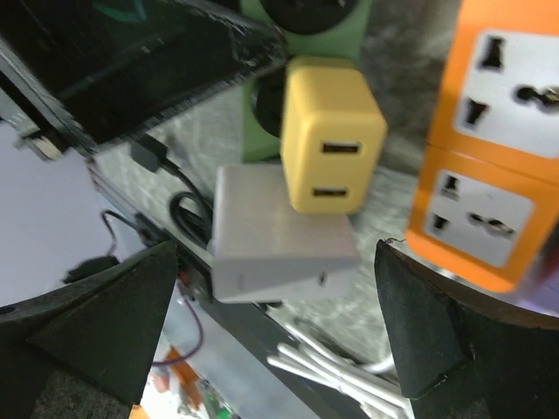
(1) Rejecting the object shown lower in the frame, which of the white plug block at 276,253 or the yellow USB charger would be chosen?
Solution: The yellow USB charger
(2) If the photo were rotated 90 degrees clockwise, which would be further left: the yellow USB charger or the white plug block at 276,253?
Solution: The white plug block
